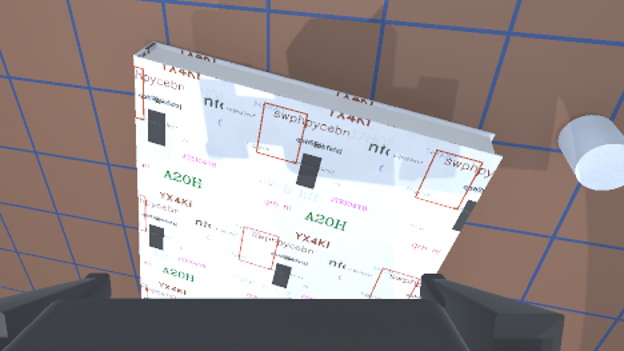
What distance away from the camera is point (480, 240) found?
0.772 ft

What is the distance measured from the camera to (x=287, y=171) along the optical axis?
0.680 ft

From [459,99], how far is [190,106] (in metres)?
0.122

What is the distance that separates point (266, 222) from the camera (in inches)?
9.03

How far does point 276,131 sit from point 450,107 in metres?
0.079

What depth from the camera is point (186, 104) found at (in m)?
0.196

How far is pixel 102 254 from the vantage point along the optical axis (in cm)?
30.5

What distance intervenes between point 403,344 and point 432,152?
126 millimetres

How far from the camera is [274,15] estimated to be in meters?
0.184

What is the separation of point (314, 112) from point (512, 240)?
5.06 inches

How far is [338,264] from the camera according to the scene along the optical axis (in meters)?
0.237

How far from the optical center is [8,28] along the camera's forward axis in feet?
0.697

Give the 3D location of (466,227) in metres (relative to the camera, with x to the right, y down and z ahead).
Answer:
(0.081, 0.027, 0.232)

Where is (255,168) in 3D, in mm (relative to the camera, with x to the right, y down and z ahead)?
(-28, -3, 210)
